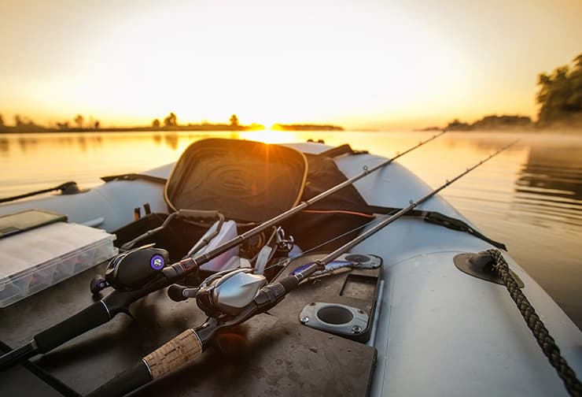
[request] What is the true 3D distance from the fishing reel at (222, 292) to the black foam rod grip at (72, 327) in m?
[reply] 0.157 meters
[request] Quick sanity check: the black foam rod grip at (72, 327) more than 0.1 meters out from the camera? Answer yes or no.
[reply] yes
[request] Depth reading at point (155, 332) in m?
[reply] 0.390 meters
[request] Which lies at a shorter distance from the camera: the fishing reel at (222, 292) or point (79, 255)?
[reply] the fishing reel at (222, 292)
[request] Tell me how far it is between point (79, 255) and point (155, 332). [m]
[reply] 0.190 meters
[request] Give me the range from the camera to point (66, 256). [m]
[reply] 0.475 meters
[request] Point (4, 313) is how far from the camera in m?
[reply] 0.405 meters
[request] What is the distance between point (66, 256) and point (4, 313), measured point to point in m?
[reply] 0.092 meters
